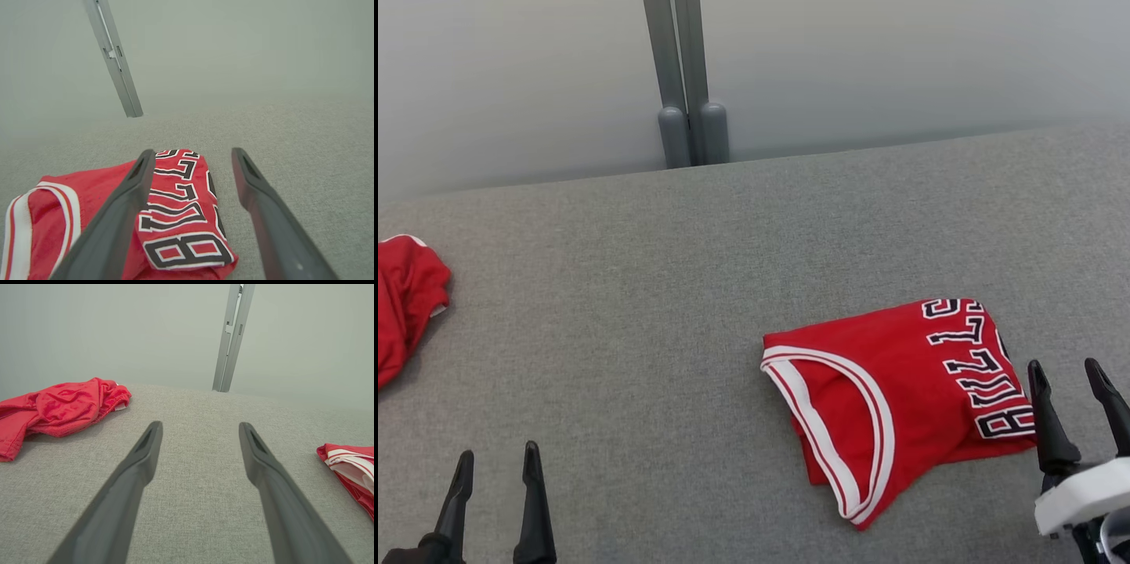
Query: Report the point-to-point distance between the rumpled red garment at <50, 408> and pixel <110, 325>. (in cm) Number only.
Result: 53.2
Query: how far between pixel <22, 460> and pixel <45, 313>
(in cm) Number only.
Result: 67.3
Query: Pixel <134, 424> or pixel <22, 460>, farther from camera?
Result: pixel <134, 424>
Query: camera to the rumpled red garment at <50, 408> distance pls
(in cm) Number only.
Result: 26.3
Query: How far into the scene is pixel <24, 307>, counting from the camera? (in cm) Number only.
Result: 64.5
